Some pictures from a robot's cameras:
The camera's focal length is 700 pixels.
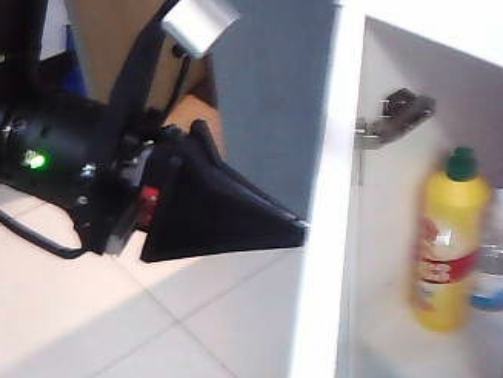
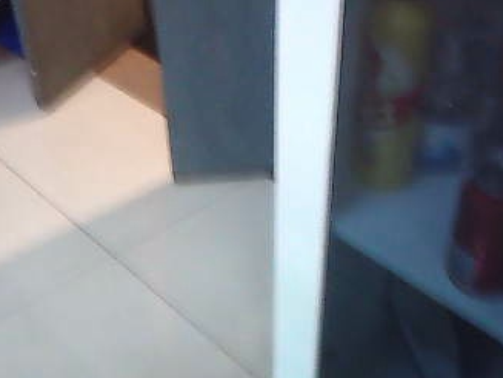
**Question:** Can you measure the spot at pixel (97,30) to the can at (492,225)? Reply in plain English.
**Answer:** The estimated distance from the can at (492,225) to the spot at pixel (97,30) is 64.7 in.

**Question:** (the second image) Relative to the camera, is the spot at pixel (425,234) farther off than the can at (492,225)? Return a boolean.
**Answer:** True

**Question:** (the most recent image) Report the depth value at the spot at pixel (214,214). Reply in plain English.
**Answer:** Measured from the camera, the spot at pixel (214,214) is 60.1 in away.

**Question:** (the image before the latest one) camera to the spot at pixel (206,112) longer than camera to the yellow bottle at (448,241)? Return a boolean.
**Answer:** True

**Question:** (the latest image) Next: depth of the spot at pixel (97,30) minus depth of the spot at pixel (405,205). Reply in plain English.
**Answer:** Relative to the spot at pixel (405,205), the spot at pixel (97,30) is further back by 51.7 in.

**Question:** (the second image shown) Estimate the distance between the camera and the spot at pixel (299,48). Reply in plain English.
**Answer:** The distance from the camera to the spot at pixel (299,48) is 24.9 in.

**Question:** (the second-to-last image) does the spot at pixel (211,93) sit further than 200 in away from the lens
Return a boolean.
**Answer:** False

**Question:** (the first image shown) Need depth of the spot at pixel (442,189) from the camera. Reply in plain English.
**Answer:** Measured from the camera, the spot at pixel (442,189) is 27.4 in away.

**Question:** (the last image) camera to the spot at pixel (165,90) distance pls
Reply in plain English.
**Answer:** The spot at pixel (165,90) sits 57.6 in from the camera.

